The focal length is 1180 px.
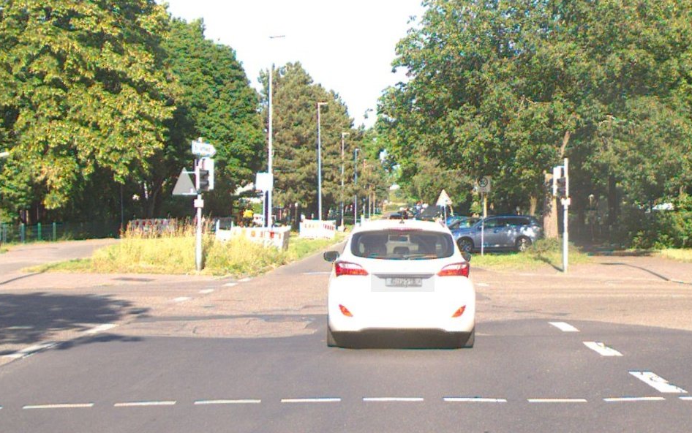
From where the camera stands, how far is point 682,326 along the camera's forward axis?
17105mm

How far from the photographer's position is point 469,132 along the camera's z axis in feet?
133

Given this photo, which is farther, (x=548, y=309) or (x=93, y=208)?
(x=93, y=208)

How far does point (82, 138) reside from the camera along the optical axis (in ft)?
208

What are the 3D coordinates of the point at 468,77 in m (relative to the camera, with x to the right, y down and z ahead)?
(4.14, -4.48, 39.70)

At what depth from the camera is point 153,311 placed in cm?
2035

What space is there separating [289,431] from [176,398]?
2008 millimetres

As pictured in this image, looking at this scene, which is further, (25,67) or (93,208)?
(93,208)

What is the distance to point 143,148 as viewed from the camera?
65.6 metres

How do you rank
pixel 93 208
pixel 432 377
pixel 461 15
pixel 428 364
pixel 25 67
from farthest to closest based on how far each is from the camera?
pixel 93 208 > pixel 25 67 > pixel 461 15 > pixel 428 364 > pixel 432 377

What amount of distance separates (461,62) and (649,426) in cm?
3149

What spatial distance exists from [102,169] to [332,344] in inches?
2351

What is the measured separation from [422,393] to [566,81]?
98.4 ft

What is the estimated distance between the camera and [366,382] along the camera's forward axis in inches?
444

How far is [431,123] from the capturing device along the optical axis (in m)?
43.8

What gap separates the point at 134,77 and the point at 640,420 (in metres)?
59.9

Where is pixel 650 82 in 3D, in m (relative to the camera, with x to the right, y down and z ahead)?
(11.46, -4.83, 43.79)

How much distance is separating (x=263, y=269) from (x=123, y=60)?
106 feet

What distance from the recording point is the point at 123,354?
1382 centimetres

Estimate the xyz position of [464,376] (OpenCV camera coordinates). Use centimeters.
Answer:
(118, 151, 1163)

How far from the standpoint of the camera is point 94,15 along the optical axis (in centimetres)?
6529

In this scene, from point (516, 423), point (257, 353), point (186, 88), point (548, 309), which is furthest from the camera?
point (186, 88)

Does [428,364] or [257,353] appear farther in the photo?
[257,353]
